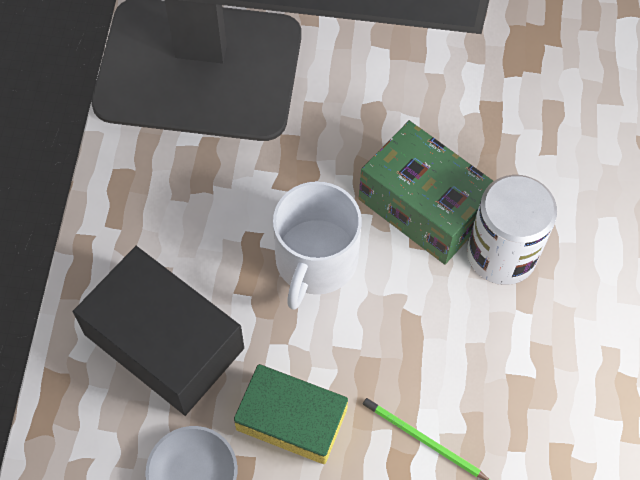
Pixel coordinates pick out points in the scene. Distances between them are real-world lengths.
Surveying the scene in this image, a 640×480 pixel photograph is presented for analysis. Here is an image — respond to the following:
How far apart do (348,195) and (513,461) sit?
0.305 metres

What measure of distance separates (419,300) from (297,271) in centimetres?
14.5

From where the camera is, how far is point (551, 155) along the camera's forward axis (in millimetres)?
1219

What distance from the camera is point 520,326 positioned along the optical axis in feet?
3.712

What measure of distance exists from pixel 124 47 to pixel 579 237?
55.1 centimetres

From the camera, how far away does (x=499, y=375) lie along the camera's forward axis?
1.108 meters

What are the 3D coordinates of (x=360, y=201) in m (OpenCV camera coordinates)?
(0.044, -0.041, 1.192)

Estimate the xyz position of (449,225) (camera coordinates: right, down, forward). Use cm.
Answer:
(12.9, -1.4, 110.4)

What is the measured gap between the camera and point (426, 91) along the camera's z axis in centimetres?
125.4

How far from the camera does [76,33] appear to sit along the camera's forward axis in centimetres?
206.1

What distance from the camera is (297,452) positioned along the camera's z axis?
1063 millimetres

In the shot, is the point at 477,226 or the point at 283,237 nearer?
the point at 477,226

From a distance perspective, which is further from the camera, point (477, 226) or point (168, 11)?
point (168, 11)

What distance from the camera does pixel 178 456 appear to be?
1.065m

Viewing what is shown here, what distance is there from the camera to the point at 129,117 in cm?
122.4

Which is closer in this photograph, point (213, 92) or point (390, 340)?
point (390, 340)

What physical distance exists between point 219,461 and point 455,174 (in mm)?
371
